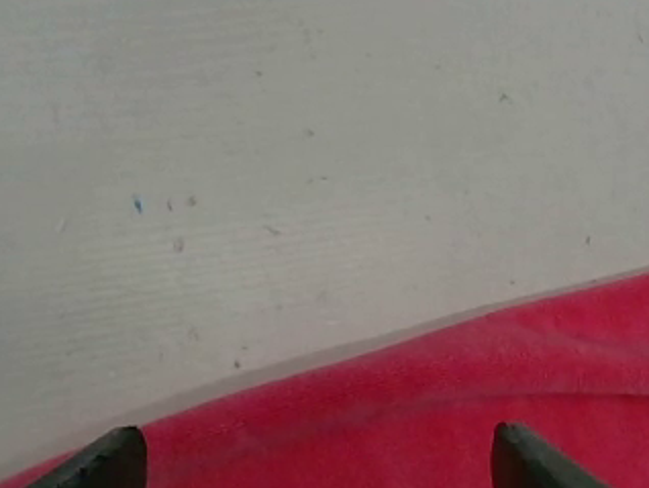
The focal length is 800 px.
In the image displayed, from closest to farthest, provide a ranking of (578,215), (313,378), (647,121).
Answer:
(313,378) < (578,215) < (647,121)

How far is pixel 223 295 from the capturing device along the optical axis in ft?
0.907

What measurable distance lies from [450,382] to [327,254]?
66 mm

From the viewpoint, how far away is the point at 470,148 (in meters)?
0.324

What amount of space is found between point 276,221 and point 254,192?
13mm

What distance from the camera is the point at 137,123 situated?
0.277 m

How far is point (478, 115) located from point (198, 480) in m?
0.181

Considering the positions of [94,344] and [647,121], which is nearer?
[94,344]

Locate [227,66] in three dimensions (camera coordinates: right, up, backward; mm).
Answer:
(-35, 63, -293)

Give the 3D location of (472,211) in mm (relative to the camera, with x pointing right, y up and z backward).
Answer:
(59, 13, -319)

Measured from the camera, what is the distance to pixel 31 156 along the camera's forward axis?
0.862 feet

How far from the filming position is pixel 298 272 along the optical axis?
11.32 inches

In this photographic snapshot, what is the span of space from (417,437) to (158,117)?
0.478ft

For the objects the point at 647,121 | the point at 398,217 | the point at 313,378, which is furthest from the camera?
the point at 647,121

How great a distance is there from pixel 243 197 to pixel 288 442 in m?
0.087

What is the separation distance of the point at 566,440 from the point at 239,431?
0.439 ft

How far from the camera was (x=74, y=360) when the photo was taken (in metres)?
0.255

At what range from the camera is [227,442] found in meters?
0.262

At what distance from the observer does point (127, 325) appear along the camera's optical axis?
0.263 metres

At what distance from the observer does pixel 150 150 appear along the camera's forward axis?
0.277 meters

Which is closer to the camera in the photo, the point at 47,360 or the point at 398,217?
the point at 47,360

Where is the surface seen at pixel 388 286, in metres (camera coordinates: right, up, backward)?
(0.024, -0.016, -0.300)

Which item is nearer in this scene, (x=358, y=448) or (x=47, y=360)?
(x=47, y=360)
